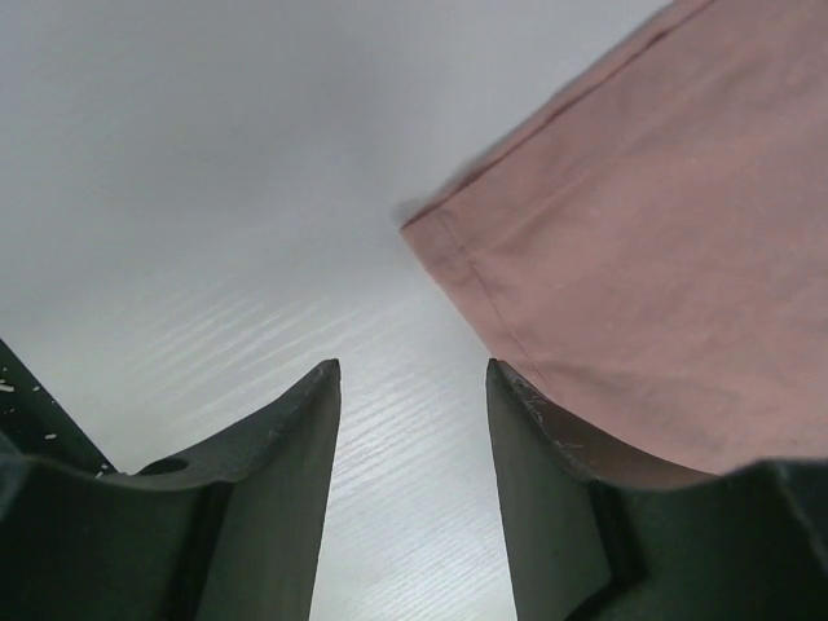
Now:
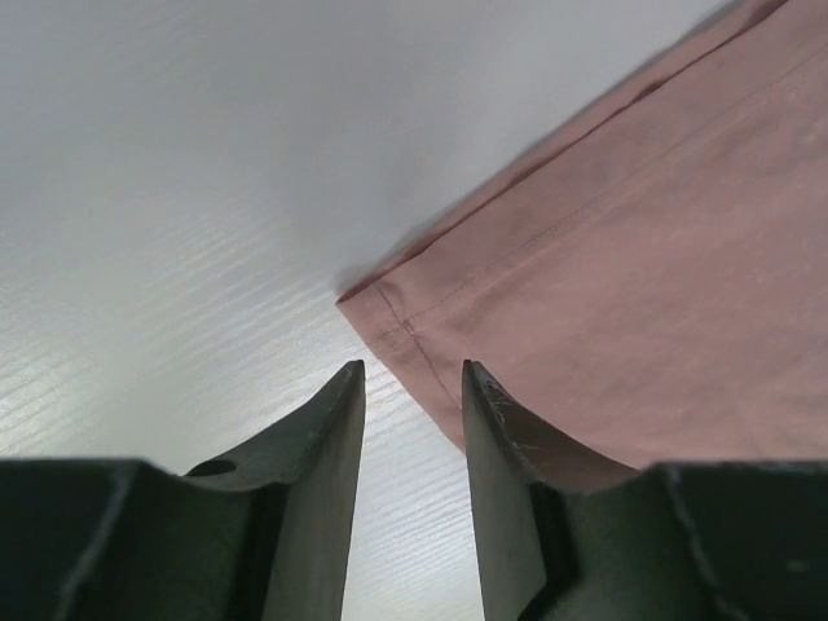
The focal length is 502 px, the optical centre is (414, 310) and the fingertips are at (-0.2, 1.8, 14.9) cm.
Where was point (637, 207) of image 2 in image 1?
[656, 139]
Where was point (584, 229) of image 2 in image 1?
[613, 159]
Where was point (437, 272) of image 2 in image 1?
[488, 200]
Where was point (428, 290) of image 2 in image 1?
[481, 217]
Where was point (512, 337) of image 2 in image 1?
[557, 262]
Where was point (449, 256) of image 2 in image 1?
[498, 186]
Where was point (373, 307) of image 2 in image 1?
[432, 233]
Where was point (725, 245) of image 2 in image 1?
[731, 175]
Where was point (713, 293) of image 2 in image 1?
[724, 220]
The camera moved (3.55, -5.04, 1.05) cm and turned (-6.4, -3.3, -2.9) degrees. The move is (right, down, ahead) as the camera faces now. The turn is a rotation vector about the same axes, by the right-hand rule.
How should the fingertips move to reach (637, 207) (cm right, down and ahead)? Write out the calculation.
In image 1: (656, 139)
Lens distortion: small
Without the rotation = (656, 139) rotated by (6.4, 3.3, 2.9) degrees = (716, 82)
Disparity in y = 82 - 207 = -125 px
Pixels from centre = 82 - 310 = -228 px
Depth = (focal length × move down - pixels from centre × move ahead) / disparity = (502 × (-5.04) - (-228) × 1.05) / (-125) = (-2530.08 - (-239.4)) / (-125) = -2290.68 / (-125) = 18.3 cm
Right of the camera = (x - centre x) × depth / focal length = (637 - 414) × 18.3 / 502 = 8.1 cm
Down from the camera = (y - centre y) × depth / focal length = (207 - 310) × 18.3 / 502 = -3.8 cm
Offset = (right, down, depth) - fingertips = (8.1, -3.8, 18.3) - (-0.2, 1.8, 14.9) = (8.3, -5.6, 3.4) cm
Would closing now pinch that exact spot? no
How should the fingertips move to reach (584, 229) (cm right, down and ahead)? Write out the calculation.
In image 1: (613, 159)
Lens distortion: small
Without the rotation = (613, 159) rotated by (6.4, 3.3, 2.9) degrees = (666, 102)
Disparity in y = 102 - 229 = -127 px
Pixels from centre = 102 - 310 = -208 px
Depth = (focal length × move down - pixels from centre × move ahead) / disparity = (502 × (-5.04) - (-208) × 1.05) / (-127) = (-2530.08 - (-218.4)) / (-127) = -2311.68 / (-127) = 18.2 cm
Right of the camera = (x - centre x) × depth / focal length = (584 - 414) × 18.2 / 502 = 6.2 cm
Down from the camera = (y - centre y) × depth / focal length = (229 - 310) × 18.2 / 502 = -2.9 cm
Offset = (right, down, depth) - fingertips = (6.2, -2.9, 18.2) - (-0.2, 1.8, 14.9) = (6.4, -4.7, 3.3) cm
Would closing now pinch that exact spot? no
